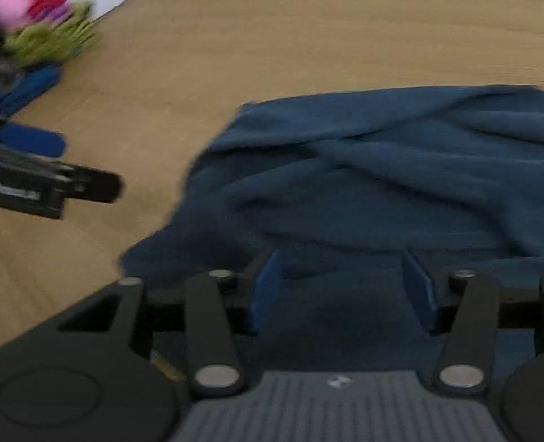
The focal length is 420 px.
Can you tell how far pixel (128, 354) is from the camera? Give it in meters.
0.070 m
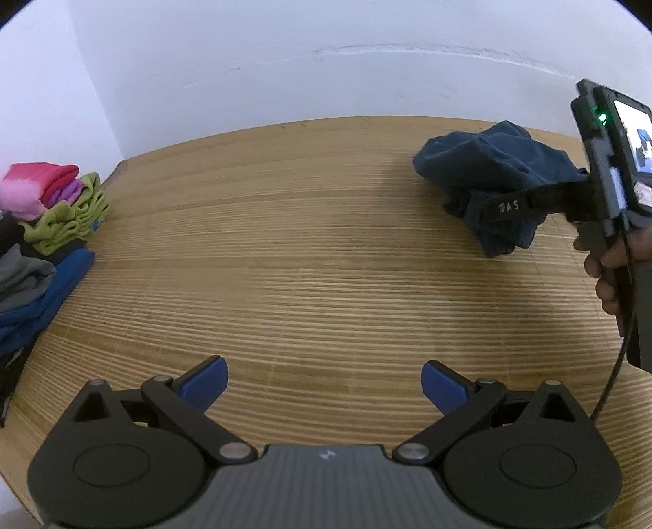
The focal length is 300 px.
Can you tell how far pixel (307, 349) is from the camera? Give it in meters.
0.259 m
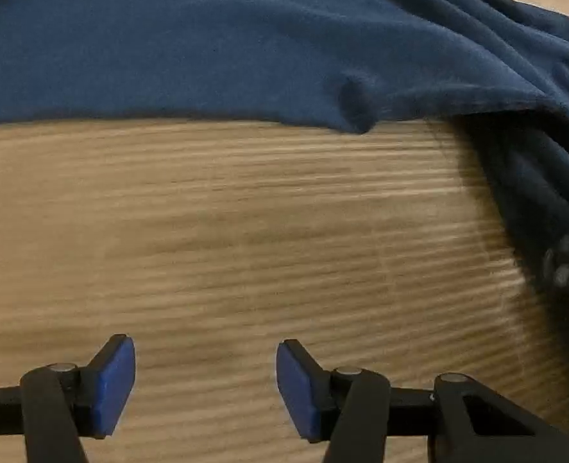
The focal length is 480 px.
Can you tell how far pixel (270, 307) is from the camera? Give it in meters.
0.194 m
